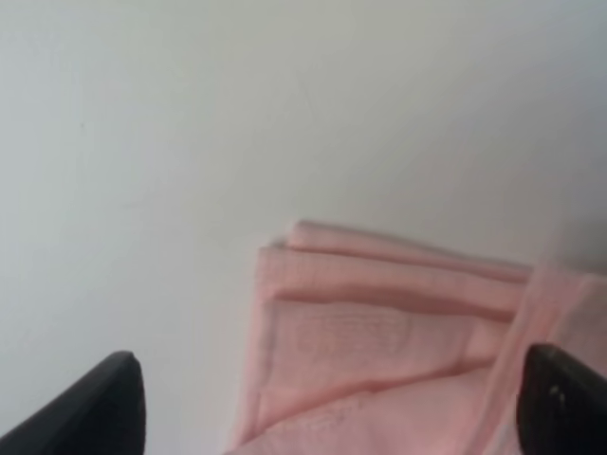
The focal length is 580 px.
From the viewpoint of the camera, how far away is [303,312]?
0.215 m

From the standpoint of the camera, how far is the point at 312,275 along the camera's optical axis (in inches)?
8.35

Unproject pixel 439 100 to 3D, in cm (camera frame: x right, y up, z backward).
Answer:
(4.7, 4.2, -19.8)

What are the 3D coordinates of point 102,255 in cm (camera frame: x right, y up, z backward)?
(-7.1, -1.1, -20.8)

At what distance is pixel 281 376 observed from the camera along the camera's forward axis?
0.221 m

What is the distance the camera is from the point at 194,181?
0.202m

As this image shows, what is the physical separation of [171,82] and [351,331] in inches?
4.31

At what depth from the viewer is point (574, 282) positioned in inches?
8.50

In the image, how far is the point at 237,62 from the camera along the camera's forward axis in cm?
19.3

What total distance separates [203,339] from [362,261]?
0.067 meters

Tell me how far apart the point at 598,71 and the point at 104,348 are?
0.201m

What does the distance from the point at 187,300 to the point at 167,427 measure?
0.053 metres

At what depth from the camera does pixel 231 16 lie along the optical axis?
0.189m

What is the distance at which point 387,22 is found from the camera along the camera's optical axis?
19.1 centimetres

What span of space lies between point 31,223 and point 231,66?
0.292ft

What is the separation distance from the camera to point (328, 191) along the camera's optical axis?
0.672 ft

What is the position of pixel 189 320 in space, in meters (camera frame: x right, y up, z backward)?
(-0.042, -0.036, -0.215)

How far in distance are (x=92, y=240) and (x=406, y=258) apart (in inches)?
4.44
